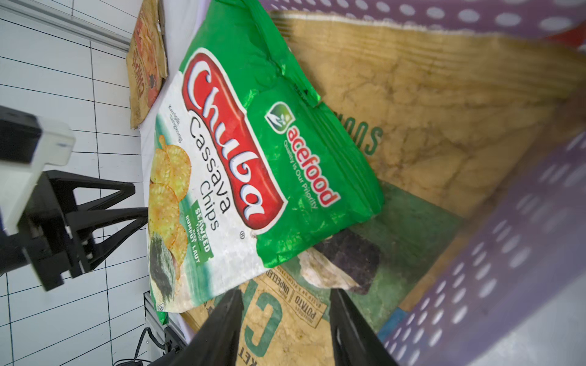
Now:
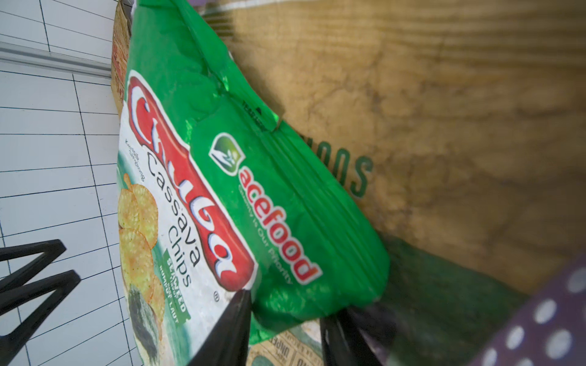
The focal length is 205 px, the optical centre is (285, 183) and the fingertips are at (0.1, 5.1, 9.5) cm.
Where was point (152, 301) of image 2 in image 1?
[173, 247]
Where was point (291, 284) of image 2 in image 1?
[315, 208]
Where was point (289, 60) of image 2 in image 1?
[334, 60]
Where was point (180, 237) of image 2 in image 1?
[212, 190]
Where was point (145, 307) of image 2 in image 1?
[165, 252]
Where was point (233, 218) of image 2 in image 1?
[271, 168]
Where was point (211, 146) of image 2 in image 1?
[268, 110]
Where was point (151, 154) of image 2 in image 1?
[196, 118]
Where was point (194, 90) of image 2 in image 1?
[260, 70]
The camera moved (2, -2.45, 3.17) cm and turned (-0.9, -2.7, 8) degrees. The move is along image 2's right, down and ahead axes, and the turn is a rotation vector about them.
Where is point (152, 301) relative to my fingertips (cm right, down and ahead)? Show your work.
Same point in image 1: (173, 247)
Lens distortion: small
Without the rotation = (173, 247) rotated by (0.9, 2.7, -8) degrees = (195, 256)
Parallax in y = 256 - 301 = -45 px
Pixels from centre = 256 - 183 = 73 px
Depth = (focal length · move down - pixels from centre · move ahead) / parallax = (205 · (-2.45) - 73 · 3.17) / (-45) = (-502.25 - 231.41) / (-45) = -733.66 / (-45) = 16.3 cm
Right of the camera ≈ -10.6 cm
Down from the camera ≈ 8.8 cm
From the fingertips = (right, down, depth) - fingertips = (-10.6, 8.8, 16.3) - (0.1, 5.1, 9.5) = (-10.7, 3.7, 6.8) cm
Between the fingers? no
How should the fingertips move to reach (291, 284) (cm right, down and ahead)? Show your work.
Same point in image 1: (315, 208)
Lens distortion: small
Without the rotation = (315, 208) rotated by (0.9, 2.7, -8) degrees = (328, 200)
Parallax in y = 200 - 284 = -84 px
Pixels from centre = 200 - 183 = 17 px
Depth = (focal length · move down - pixels from centre · move ahead) / parallax = (205 · (-2.45) - 17 · 3.17) / (-84) = (-502.25 - 53.89) / (-84) = -556.14 / (-84) = 6.6 cm
Right of the camera ≈ 0.2 cm
Down from the camera ≈ 3.1 cm
From the fingertips = (right, down, depth) - fingertips = (0.2, 3.1, 6.6) - (0.1, 5.1, 9.5) = (0.1, -2.0, -2.9) cm
Between the fingers? no
